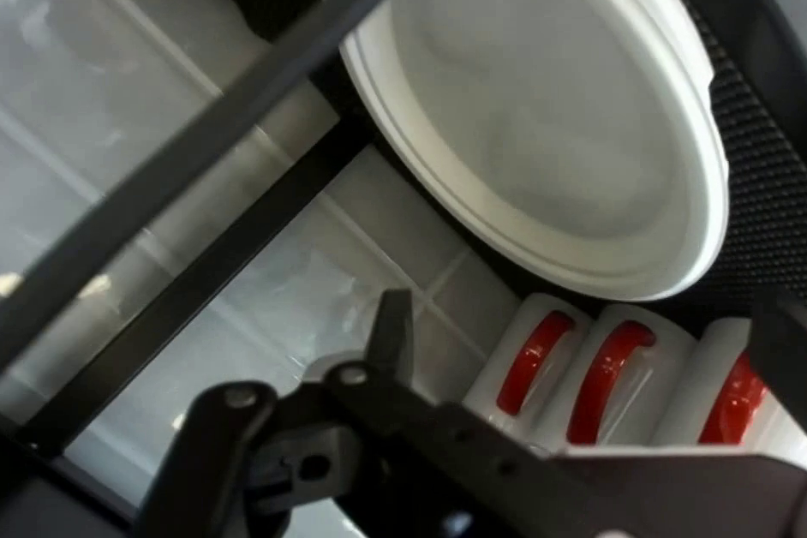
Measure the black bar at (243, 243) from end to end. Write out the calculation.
Real span ≈ 30.2 cm
Edge pixels: (34, 446), (363, 128)
Span in the image = √((363 - 34)² + (446 - 128)²) = 458 px
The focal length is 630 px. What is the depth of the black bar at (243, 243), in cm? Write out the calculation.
Distance = focal length · real span / span in the image = 630 · 30.2 / 458 = 41.5 cm
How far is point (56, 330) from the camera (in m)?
0.404
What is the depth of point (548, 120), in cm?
28.9
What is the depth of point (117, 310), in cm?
41.9
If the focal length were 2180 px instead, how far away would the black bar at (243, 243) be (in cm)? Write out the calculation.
Distance = focal length · real span / span in the image = 2180 · 30.2 / 458 = 143.7 cm
